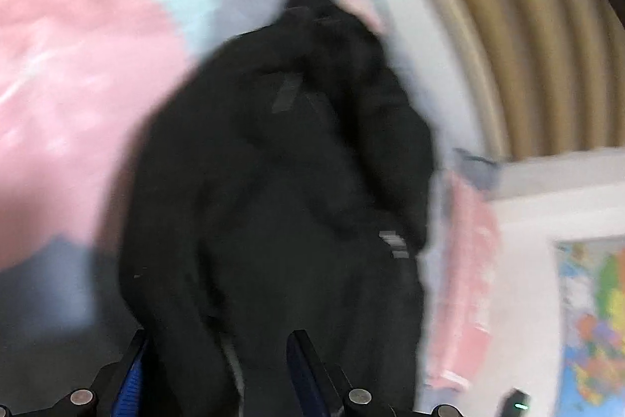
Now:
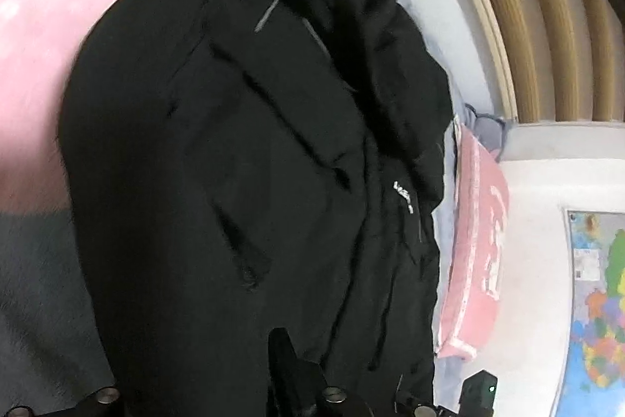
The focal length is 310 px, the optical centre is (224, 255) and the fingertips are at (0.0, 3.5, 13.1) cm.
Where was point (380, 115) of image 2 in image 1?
[377, 175]
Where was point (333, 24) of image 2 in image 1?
[340, 95]
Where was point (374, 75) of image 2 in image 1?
[373, 140]
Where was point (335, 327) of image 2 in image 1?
[337, 360]
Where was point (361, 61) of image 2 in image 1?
[362, 127]
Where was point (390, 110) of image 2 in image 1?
[385, 170]
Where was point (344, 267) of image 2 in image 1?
[345, 307]
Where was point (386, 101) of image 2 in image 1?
[381, 163]
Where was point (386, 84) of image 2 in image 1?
[383, 148]
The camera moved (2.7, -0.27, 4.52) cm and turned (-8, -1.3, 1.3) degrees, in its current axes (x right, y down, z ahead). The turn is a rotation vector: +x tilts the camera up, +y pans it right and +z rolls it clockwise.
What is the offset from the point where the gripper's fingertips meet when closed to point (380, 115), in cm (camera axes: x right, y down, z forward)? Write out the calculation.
Match in image 1: (377, 175)
Lens distortion: too large to triangulate
Estimated depth ≈ 25.3 cm
Right of the camera ≈ 15.3 cm
Down from the camera ≈ -13.7 cm
From the fingertips = (right, down, depth) − fingertips = (15.3, -13.7, 25.3) − (0.0, 3.5, 13.1) = (15.3, -17.2, 12.2) cm
If I closed now, would that point be between the fingertips? no
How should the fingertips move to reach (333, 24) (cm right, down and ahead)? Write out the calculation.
Match in image 1: (340, 95)
Lens distortion: too large to triangulate
Estimated depth ≈ 20.4 cm
Right of the camera ≈ 9.6 cm
Down from the camera ≈ -20.4 cm
From the fingertips = (right, down, depth) − fingertips = (9.6, -20.4, 20.4) − (0.0, 3.5, 13.1) = (9.6, -23.9, 7.3) cm
If I closed now, would that point be between the fingertips? no
